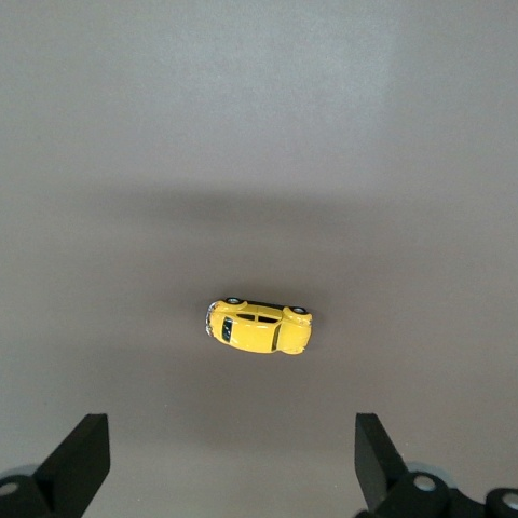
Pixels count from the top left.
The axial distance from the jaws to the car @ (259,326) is 247 mm.
